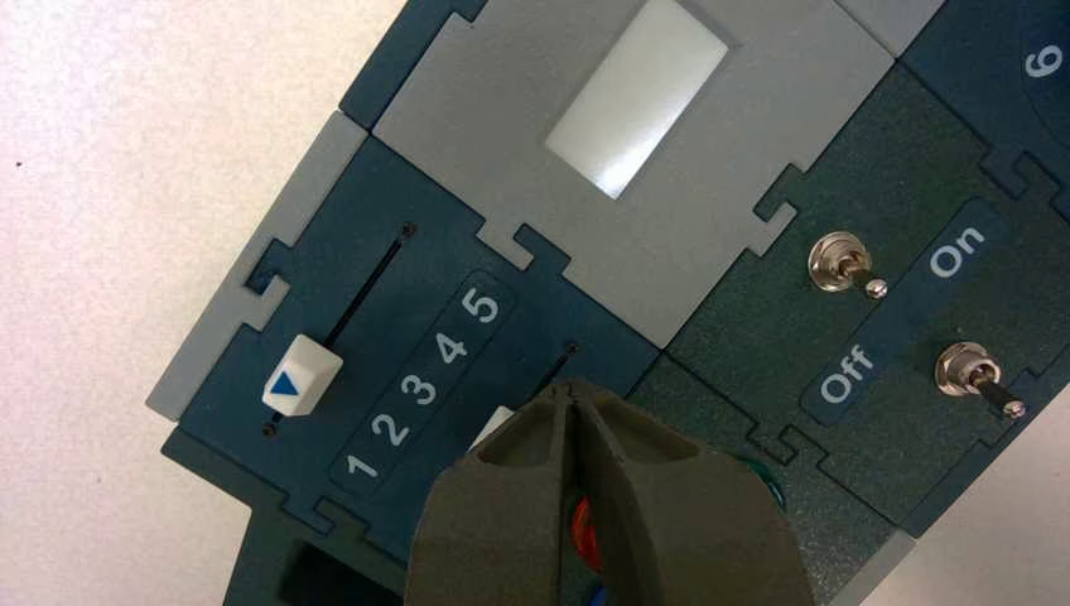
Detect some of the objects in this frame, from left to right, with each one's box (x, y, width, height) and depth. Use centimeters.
1. puzzle-piece control panel: [149, 0, 921, 605]; 15.1 cm
2. metal toggle switch: [808, 231, 80, 69]; 14.8 cm
3. metal toggle switch: [935, 342, 92, 77]; 15.6 cm

